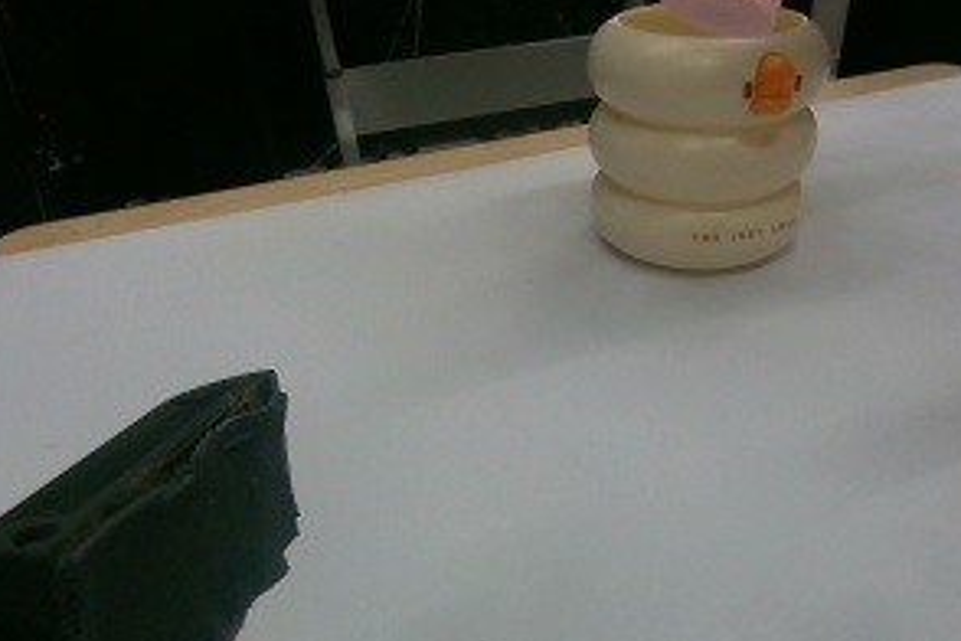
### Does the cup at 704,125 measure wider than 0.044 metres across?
Yes

